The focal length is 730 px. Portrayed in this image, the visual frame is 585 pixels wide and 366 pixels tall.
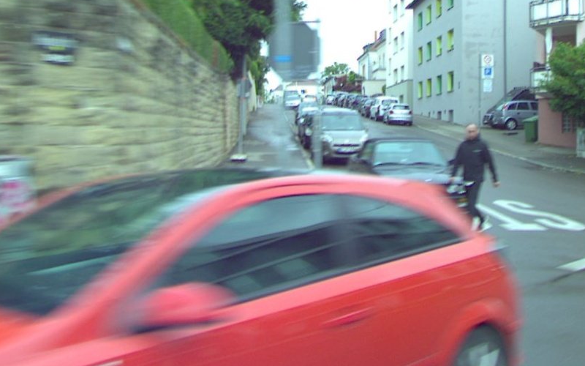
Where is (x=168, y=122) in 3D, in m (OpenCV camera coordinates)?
(-2.00, -0.93, 11.47)

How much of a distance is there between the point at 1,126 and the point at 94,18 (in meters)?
1.55

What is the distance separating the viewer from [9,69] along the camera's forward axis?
698cm

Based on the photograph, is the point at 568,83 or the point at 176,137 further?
the point at 568,83

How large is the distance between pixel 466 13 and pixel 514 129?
966 cm

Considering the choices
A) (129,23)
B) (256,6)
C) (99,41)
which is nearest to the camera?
(99,41)

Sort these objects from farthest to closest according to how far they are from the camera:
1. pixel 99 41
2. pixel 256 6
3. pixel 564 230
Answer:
pixel 256 6 > pixel 564 230 > pixel 99 41

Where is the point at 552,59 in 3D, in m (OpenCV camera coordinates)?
(9.95, -4.63, 28.96)

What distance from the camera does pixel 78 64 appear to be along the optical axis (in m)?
7.47

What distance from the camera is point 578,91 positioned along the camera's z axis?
28.3 metres

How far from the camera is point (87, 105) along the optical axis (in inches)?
296

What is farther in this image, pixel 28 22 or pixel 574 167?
pixel 574 167

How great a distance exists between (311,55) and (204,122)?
6.77 meters

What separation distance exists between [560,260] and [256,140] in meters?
23.5

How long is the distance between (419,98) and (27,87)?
57.7 metres

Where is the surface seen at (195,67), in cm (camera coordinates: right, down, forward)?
(-216, -245, 1583)

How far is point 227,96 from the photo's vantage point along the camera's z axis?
2496 cm

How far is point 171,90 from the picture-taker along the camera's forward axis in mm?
11846

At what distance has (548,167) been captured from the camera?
25999 mm

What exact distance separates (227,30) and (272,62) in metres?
20.3

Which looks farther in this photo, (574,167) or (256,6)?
(256,6)

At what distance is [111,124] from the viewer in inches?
305

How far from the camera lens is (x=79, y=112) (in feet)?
24.5
